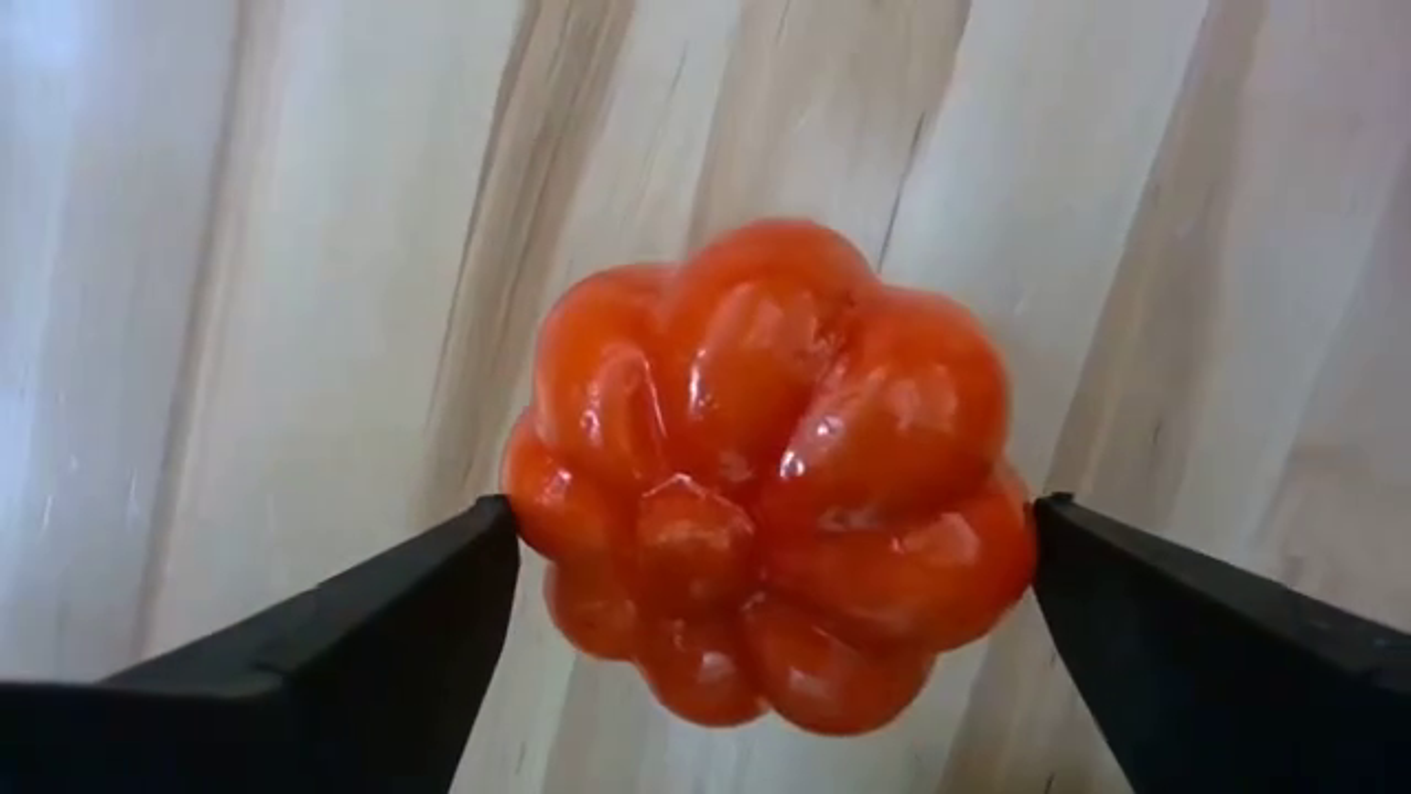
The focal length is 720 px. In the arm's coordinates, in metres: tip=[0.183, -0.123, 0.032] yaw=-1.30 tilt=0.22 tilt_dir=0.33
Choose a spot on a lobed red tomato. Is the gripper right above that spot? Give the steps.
Lobed red tomato: at (766, 492)
Where the gripper would land: (777, 529)
Error right in the image ≈ -0.003 m
Error up in the image ≈ 0.010 m
Image right, in the arm's axes = (cos(yaw), sin(yaw)) = (cos(-1.30), sin(-1.30)) = (0.267, -0.964)
Image up, in the arm's axes = (-sin(yaw), cos(yaw)) = (0.964, 0.267)
Move = error right × image right + error up × image up = -0.003 × (0.267, -0.964) + 0.010 × (0.964, 0.267) = (0.009, 0.006) m
New position = tip + move = (0.183, -0.123) + (0.009, 0.006) = (0.192, -0.117) m
Length of the move = √(0.009² + 0.006²) = 0.011 m
Lined up (within 0.02 m)? 0.011 < 0.02, so yes
